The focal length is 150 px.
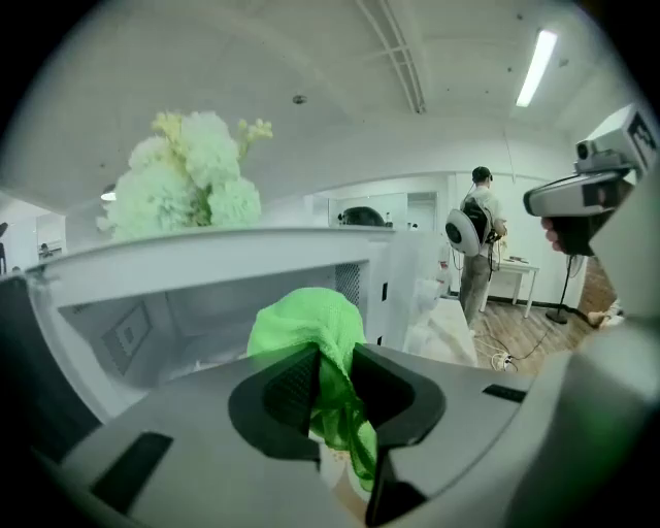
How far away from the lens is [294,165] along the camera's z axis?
3.757 meters

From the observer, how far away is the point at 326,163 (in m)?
3.280

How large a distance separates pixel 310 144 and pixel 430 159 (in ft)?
9.166

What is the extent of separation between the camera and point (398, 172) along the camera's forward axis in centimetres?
253.5

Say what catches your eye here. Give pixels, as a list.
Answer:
- person (473, 281)
- cloth (310, 321)

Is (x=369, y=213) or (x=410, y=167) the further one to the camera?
(x=410, y=167)

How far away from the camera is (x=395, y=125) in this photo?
89.81 inches

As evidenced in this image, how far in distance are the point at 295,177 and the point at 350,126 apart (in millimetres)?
1919

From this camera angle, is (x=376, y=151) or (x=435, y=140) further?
(x=376, y=151)

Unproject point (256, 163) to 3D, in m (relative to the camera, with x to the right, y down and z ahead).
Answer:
(-2.285, -3.087, 3.945)

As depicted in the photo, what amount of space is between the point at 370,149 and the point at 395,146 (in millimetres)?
504

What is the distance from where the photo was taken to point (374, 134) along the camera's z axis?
2.540m

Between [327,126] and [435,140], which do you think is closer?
[435,140]

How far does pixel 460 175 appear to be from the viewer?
78.78 inches

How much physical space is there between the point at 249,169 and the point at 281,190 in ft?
4.516

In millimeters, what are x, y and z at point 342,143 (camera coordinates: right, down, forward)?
(240, -2696, 2933)

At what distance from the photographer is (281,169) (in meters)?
4.044

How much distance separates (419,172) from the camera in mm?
2339
